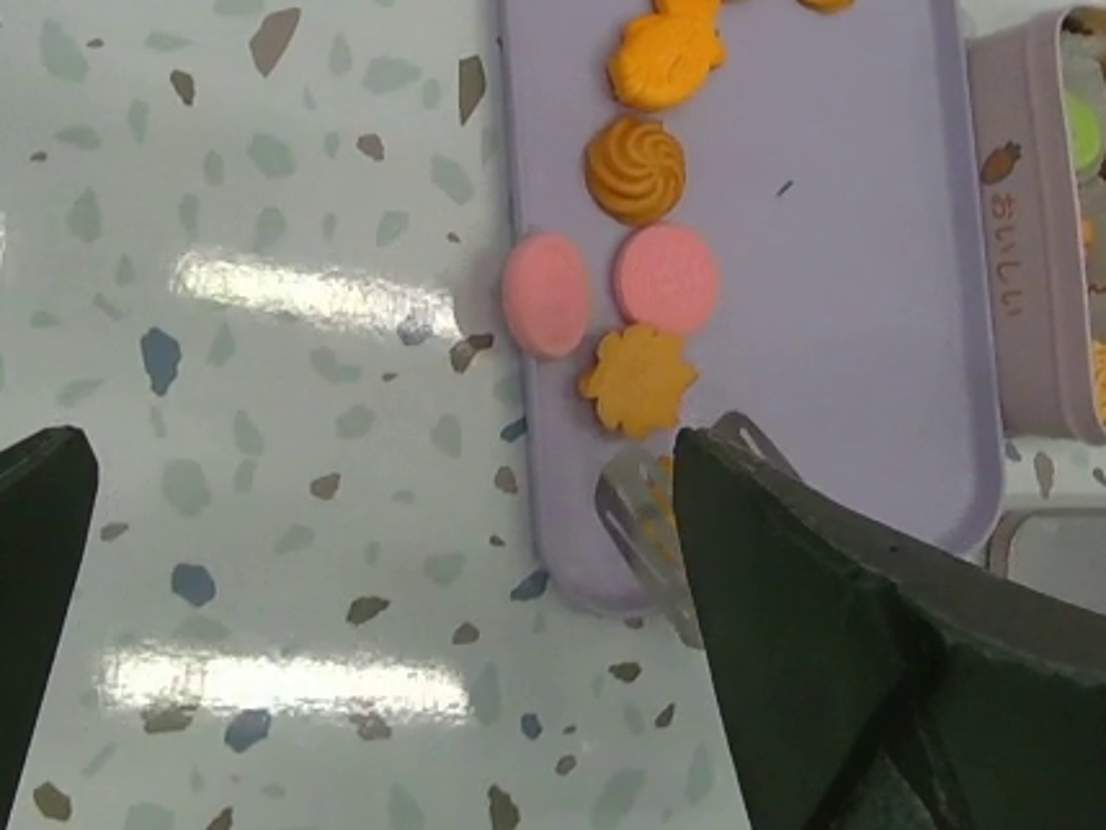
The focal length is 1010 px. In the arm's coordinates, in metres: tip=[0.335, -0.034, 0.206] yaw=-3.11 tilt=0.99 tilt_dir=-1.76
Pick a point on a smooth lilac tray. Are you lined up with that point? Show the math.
Smooth lilac tray: pixel (834, 194)
Where the gripper would land if lowered straight down: (213, 420)
Gap right in the picture ≈ 0.254 m
Gap up in the picture ≈ 0.093 m
Picture right, in the arm's axes = (cos(yaw), sin(yaw)) = (cos(-3.11), sin(-3.11)) = (-1.000, -0.032)
Picture up, in the arm's axes = (-sin(yaw), cos(yaw)) = (0.032, -1.000)
Move = gap right · picture right + gap up · picture up = 0.254 · (-1.000, -0.032) + 0.093 · (0.032, -1.000) = (-0.251, -0.101) m
New position = tip + move = (0.335, -0.034) + (-0.251, -0.101) = (0.084, -0.135) m
Distance to move = √((-0.251)² + (-0.101)²) = 0.271 m
Lined up (within 0.02 m)? 0.271 ≥ 0.02, so no
